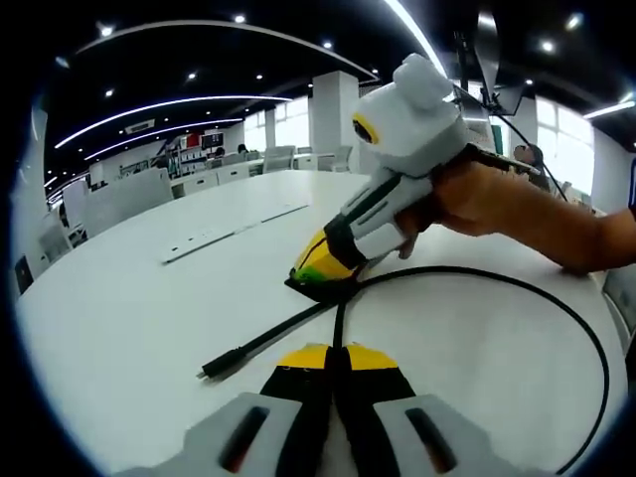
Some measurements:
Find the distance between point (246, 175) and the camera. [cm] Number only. 225.9
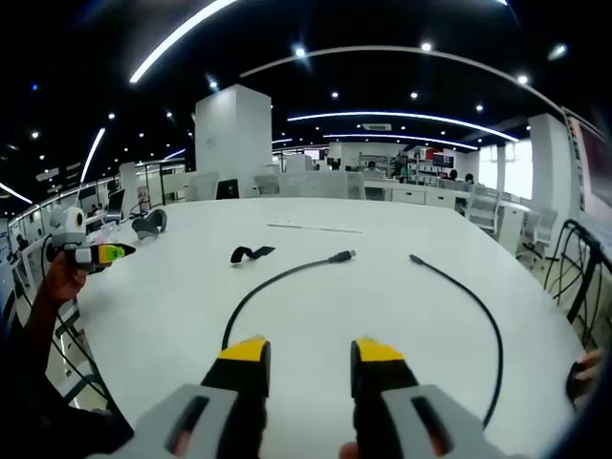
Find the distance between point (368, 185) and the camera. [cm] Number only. 246.2
